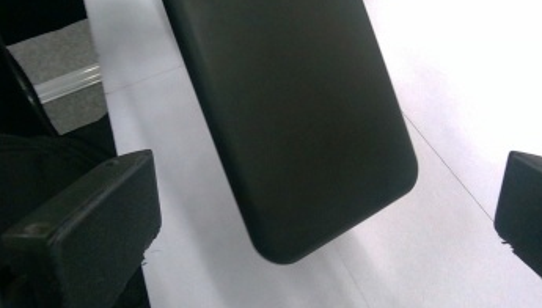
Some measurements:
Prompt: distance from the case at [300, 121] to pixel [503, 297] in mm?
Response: 156

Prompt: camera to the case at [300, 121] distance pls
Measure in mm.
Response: 119

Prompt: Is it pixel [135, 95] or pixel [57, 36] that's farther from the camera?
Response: pixel [57, 36]

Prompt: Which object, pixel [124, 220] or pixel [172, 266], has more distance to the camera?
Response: pixel [172, 266]

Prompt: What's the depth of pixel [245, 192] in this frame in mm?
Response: 112

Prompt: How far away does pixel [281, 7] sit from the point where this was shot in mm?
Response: 119

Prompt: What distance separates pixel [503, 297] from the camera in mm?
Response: 176

